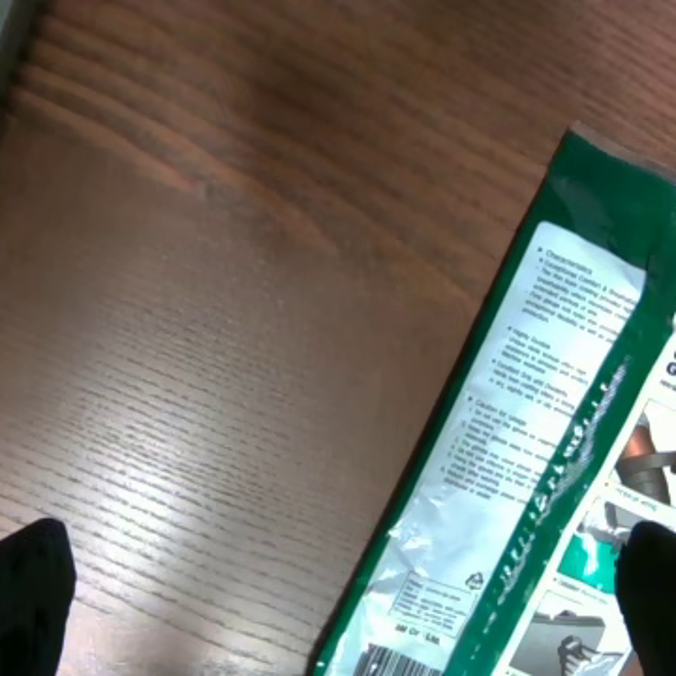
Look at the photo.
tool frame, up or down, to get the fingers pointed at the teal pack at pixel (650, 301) Move the gripper down.
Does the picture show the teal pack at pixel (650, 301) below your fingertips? No.
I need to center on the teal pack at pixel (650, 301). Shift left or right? Right, as far as I can tell.
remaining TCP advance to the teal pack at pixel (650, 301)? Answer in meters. About 0.166m, forward only.
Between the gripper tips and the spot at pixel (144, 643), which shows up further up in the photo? The gripper tips are further up in the photo.
